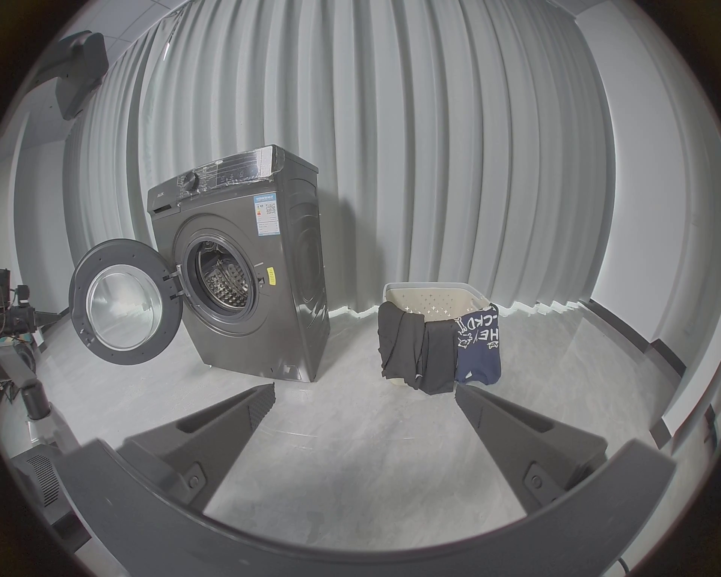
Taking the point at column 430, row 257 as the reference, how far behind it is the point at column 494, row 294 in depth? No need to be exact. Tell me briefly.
It's 16cm farther away.
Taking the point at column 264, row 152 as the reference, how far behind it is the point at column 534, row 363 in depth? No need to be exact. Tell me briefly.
It's 33cm farther away.
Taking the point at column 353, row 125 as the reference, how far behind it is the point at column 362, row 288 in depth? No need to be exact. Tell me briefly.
It's 39cm farther away.
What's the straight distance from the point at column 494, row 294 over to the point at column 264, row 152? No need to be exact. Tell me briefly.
Around 149cm, point to point.
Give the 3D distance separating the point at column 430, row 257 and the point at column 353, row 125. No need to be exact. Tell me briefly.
roughly 81cm
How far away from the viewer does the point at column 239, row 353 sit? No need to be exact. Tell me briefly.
It's about 71cm away.
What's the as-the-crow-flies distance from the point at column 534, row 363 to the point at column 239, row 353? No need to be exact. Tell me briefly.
Around 137cm, point to point.
